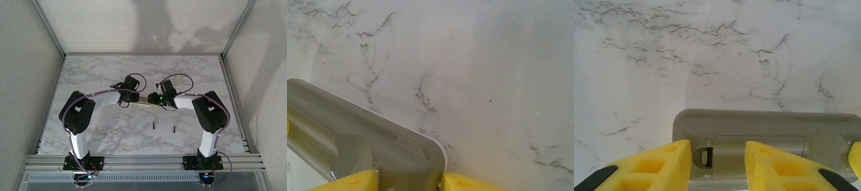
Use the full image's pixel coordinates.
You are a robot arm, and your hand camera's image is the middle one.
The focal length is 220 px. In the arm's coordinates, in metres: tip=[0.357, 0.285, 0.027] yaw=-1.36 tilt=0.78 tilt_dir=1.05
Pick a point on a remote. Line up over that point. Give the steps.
Remote: pixel (370, 129)
Going straight down, the gripper lands at: (409, 181)
Error right in the image ≈ -0.021 m
Error up in the image ≈ 0.021 m
Image right, in the arm's axes = (cos(yaw), sin(yaw)) = (cos(-1.36), sin(-1.36)) = (0.209, -0.978)
Image up, in the arm's axes = (-sin(yaw), cos(yaw)) = (0.978, 0.209)
Move = error right × image right + error up × image up = -0.021 × (0.209, -0.978) + 0.021 × (0.978, 0.209) = (0.016, 0.025) m
Target = tip + move = (0.357, 0.285) + (0.016, 0.025) = (0.373, 0.310) m
Length of the move = √(0.016² + 0.025²) = 0.030 m
Lined up to begin with (within 0.02 m)? 0.030 ≥ 0.02, so no
